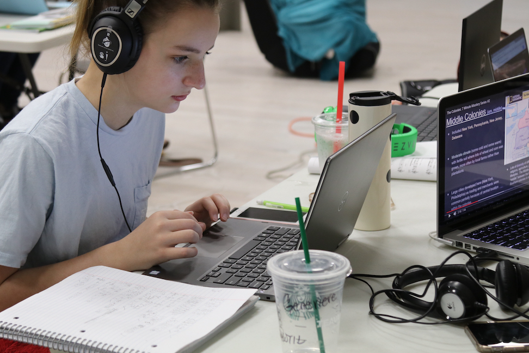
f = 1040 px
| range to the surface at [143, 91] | 1.41 meters |
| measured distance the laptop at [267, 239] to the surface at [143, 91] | 0.26 meters |
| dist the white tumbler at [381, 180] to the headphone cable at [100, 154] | 0.39 meters |
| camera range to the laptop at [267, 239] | 1.42 meters |
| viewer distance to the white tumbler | 1.44 meters |
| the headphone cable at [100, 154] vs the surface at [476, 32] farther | the surface at [476, 32] |
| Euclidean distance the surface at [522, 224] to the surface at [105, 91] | 0.60 meters |
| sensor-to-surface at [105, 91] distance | 1.44 meters |
